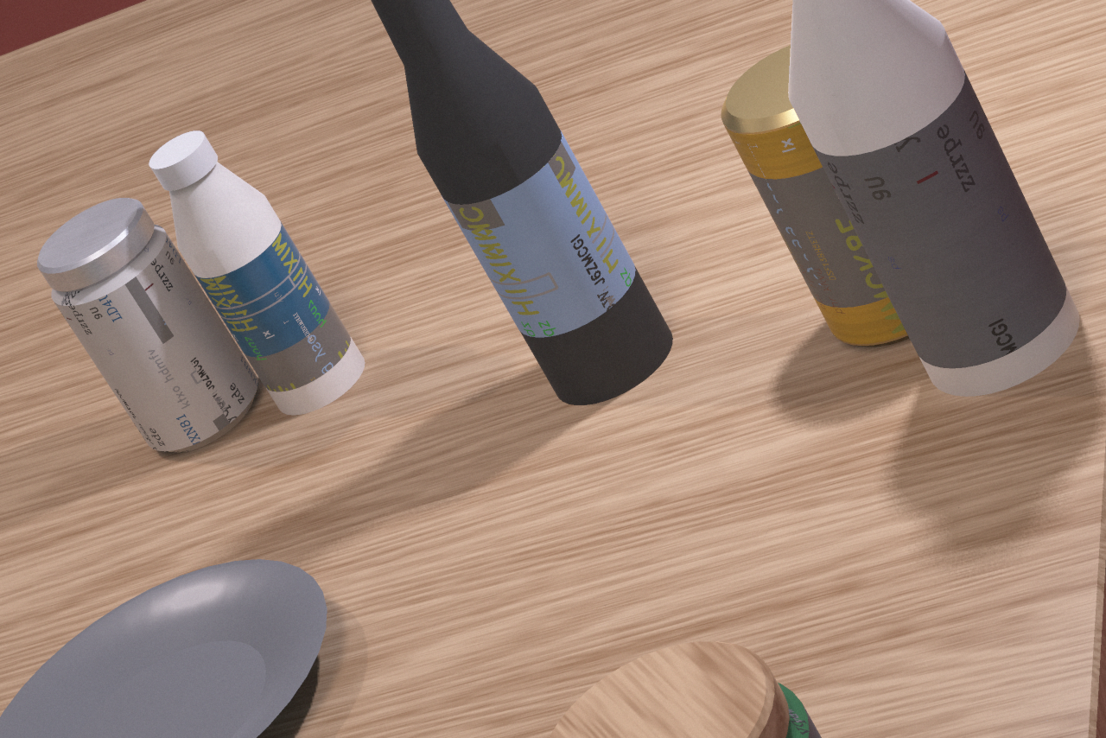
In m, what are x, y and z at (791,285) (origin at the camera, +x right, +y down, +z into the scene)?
(0.108, -0.038, 1.483)

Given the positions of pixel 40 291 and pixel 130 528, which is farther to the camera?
pixel 40 291

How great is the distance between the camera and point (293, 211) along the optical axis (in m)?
1.803

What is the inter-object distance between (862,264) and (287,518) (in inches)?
12.43

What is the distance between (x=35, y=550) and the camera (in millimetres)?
1618

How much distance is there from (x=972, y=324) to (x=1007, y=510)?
0.294ft

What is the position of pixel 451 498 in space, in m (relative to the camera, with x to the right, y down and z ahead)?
(-0.046, 0.058, 1.471)

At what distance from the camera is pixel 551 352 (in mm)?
1469

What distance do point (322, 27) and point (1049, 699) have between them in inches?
37.62

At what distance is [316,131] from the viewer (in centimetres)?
187.7

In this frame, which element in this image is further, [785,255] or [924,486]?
[785,255]

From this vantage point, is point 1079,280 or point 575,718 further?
point 1079,280

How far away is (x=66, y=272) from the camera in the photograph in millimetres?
1572

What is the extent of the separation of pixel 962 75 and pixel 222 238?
415mm

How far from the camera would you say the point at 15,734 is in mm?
1450

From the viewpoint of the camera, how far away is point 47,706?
57.54 inches

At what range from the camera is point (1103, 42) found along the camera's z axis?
1531mm
